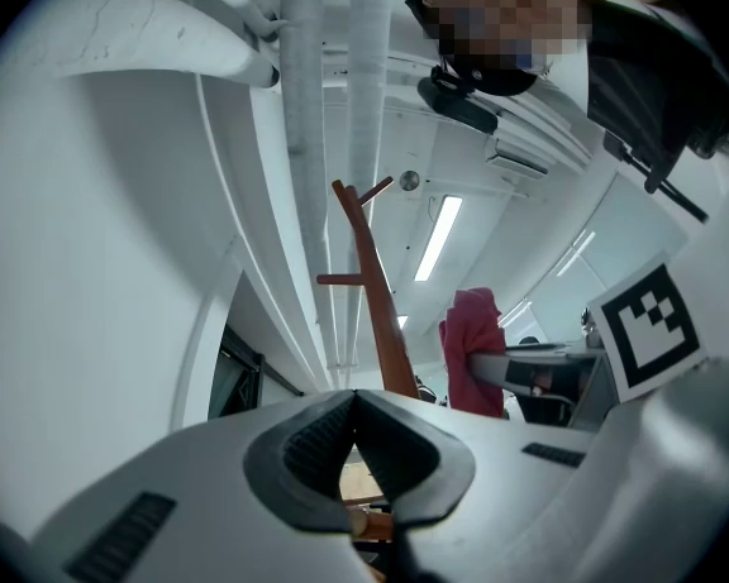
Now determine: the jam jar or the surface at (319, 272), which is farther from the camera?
This image doesn't seem to have a jam jar in it.
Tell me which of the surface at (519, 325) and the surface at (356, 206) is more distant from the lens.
the surface at (519, 325)
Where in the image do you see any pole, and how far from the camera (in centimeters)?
(373, 306), 22.0cm
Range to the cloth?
Depth: 16.9cm.
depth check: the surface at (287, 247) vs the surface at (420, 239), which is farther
My answer is the surface at (420, 239).
